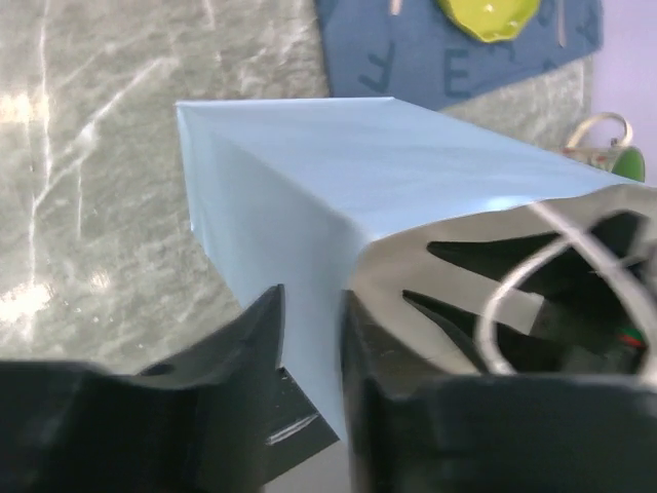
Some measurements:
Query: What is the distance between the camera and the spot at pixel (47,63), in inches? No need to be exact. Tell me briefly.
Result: Roughly 11 in from the viewpoint.
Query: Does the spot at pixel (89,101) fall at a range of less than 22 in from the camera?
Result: Yes.
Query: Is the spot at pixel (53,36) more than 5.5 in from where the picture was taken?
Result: Yes.
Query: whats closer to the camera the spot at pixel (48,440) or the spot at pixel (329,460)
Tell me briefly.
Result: The spot at pixel (48,440) sits closer.
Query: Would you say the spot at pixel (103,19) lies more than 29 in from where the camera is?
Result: No.
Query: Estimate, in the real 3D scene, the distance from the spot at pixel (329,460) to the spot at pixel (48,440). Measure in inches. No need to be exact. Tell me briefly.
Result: Approximately 21 in.
